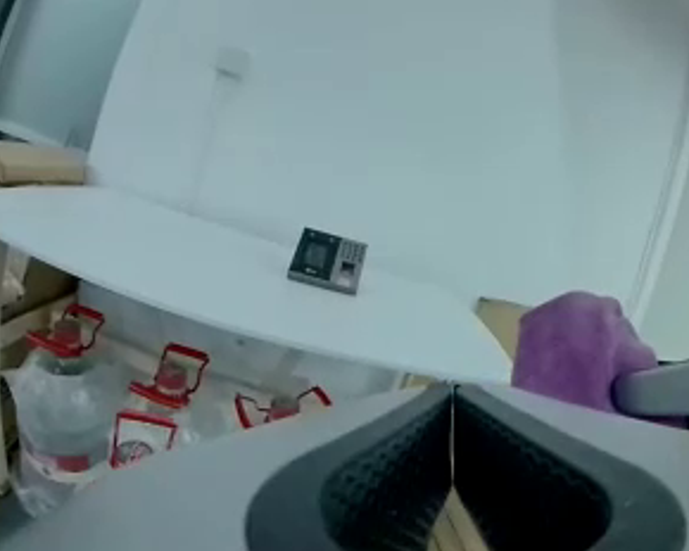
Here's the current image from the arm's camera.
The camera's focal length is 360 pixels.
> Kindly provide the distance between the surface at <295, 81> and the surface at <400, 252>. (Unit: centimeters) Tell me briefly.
68.1 cm
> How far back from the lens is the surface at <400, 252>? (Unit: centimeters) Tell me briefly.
Maybe 126.2 cm.
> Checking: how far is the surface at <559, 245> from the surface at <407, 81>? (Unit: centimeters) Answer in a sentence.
I get 91.2 cm.
